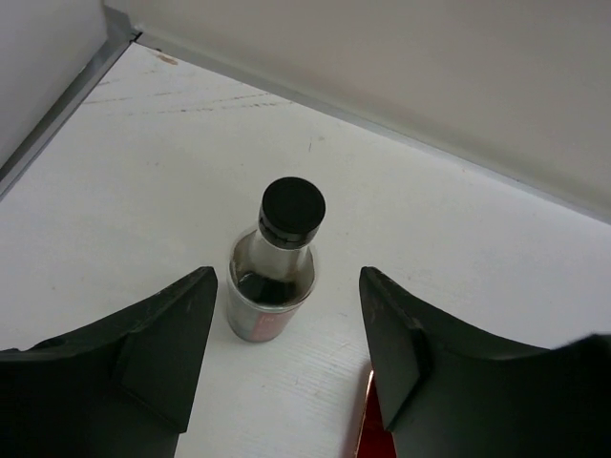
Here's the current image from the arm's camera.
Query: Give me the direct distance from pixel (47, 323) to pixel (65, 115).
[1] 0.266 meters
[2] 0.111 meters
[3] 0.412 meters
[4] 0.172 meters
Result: 1
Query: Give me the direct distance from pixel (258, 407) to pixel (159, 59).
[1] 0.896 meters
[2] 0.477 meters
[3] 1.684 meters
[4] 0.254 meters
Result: 2
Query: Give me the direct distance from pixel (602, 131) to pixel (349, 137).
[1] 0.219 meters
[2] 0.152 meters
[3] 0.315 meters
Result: 3
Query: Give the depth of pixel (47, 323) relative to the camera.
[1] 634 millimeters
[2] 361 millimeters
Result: 2
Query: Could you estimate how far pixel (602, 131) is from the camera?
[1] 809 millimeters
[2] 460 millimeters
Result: 2
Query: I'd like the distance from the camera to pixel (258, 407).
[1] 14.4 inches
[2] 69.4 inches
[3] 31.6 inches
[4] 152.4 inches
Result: 1
